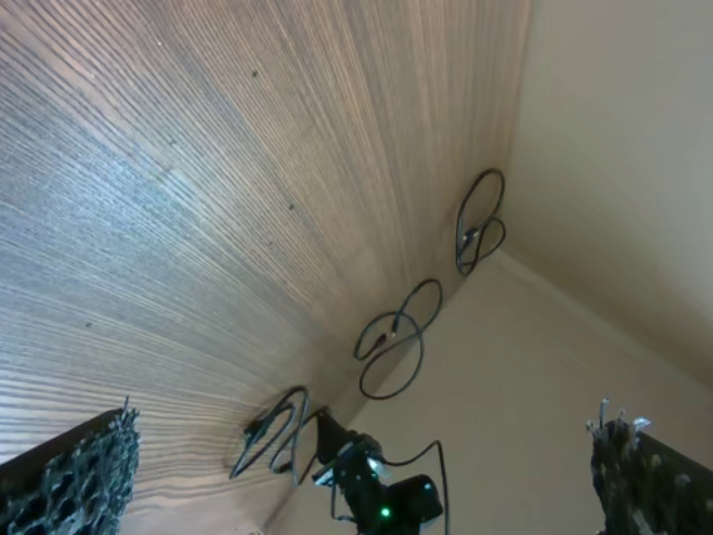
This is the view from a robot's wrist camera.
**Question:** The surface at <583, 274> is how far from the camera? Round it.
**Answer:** 35 inches.

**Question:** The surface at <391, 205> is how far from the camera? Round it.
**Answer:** 20 inches.

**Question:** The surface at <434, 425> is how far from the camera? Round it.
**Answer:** 39 inches.

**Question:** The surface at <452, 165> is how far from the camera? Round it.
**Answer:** 23 inches.

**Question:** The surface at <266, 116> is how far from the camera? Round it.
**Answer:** 12 inches.

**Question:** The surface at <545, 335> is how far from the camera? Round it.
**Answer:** 39 inches.

